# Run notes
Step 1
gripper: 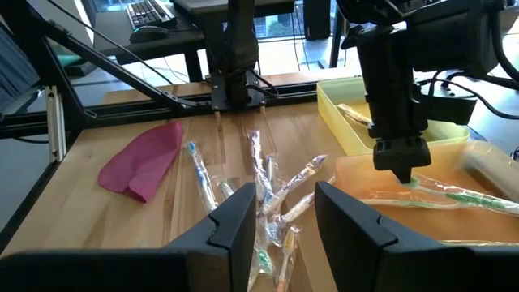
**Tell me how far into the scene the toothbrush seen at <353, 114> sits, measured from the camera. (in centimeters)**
Around 57.4 centimetres

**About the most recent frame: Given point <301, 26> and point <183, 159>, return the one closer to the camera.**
Point <183, 159>

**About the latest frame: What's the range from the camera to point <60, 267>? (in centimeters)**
Around 3.4 centimetres

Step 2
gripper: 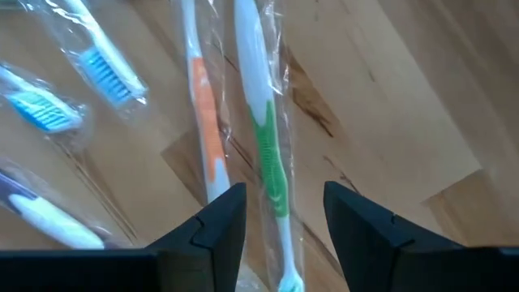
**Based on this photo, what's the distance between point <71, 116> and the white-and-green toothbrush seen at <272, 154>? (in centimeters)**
Around 10.6 centimetres

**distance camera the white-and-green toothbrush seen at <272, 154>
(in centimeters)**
Around 12.8 centimetres

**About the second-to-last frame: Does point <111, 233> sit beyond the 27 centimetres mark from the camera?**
Yes

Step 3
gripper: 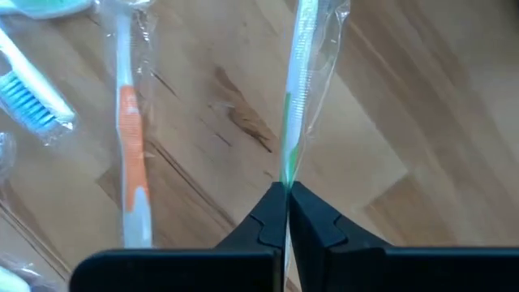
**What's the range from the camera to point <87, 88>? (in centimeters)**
Around 12.8 centimetres

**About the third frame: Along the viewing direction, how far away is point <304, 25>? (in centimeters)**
Around 12.8 centimetres

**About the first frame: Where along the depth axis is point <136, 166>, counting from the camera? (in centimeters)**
Around 47.6 centimetres

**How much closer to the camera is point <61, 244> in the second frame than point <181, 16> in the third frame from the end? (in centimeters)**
86.2 centimetres

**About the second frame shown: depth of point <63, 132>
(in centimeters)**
Around 13.4 centimetres

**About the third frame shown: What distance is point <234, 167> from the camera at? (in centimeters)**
Around 13.5 centimetres

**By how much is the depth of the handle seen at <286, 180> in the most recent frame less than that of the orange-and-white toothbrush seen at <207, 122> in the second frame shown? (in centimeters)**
2.9 centimetres

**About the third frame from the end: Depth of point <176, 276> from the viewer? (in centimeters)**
Around 3.5 centimetres

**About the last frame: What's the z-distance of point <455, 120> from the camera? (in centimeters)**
Around 13.6 centimetres

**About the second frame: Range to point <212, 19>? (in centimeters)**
Around 12.5 centimetres

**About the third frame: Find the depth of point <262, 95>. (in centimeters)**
Around 13.1 centimetres

